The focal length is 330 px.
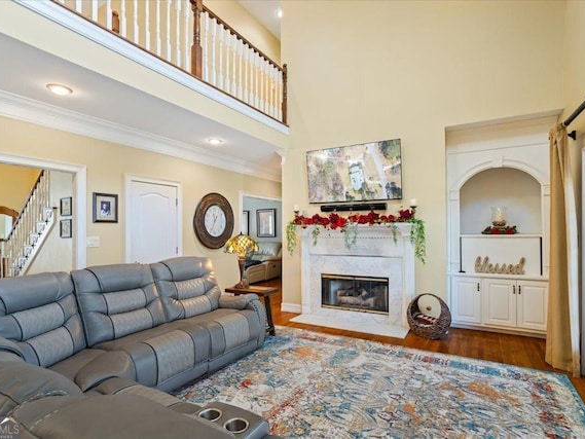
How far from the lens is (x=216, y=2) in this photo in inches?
232

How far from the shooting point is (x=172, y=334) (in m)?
2.63

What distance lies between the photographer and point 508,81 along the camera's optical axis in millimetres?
4071

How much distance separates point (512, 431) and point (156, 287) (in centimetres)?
304

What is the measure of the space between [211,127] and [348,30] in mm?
2696

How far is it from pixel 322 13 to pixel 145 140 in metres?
3.44

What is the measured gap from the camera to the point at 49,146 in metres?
3.53

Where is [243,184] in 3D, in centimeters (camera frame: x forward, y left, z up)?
(645, 99, 70)

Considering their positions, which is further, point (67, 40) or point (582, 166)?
point (582, 166)

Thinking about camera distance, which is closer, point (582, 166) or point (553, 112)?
point (582, 166)

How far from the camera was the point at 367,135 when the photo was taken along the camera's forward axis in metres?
4.90

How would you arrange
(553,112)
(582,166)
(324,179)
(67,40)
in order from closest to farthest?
(67,40)
(582,166)
(553,112)
(324,179)

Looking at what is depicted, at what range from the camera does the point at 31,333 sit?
2.12 metres

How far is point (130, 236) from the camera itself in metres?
4.36

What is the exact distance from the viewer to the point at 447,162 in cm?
464

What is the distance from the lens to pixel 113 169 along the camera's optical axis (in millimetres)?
4163

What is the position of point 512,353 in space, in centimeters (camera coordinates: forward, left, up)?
(360, -238, -145)

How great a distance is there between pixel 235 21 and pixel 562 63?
5.34 meters

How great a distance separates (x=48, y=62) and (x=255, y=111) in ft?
8.25

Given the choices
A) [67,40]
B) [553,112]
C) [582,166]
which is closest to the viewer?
[67,40]

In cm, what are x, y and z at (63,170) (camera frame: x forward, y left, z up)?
(366, 263, 57)

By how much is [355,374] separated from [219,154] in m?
4.16
